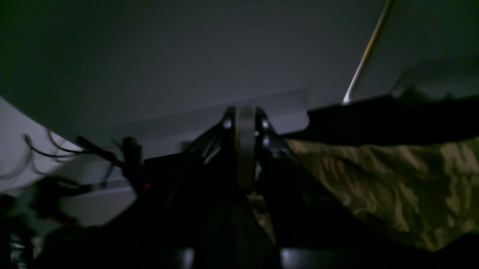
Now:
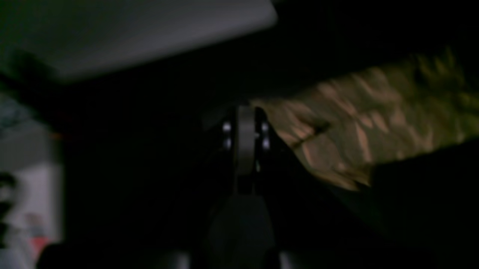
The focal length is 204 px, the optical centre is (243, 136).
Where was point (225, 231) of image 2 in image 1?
out of view
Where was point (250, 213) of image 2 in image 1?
out of view
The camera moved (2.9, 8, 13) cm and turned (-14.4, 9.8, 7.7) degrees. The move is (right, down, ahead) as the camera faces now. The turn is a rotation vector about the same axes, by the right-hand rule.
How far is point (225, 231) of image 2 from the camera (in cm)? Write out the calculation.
Match in image 1: out of view, so can't triangulate
Depth ≈ 29.2 cm
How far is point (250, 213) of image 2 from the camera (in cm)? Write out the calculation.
Match in image 1: out of view, so can't triangulate
Depth ≈ 29.8 cm
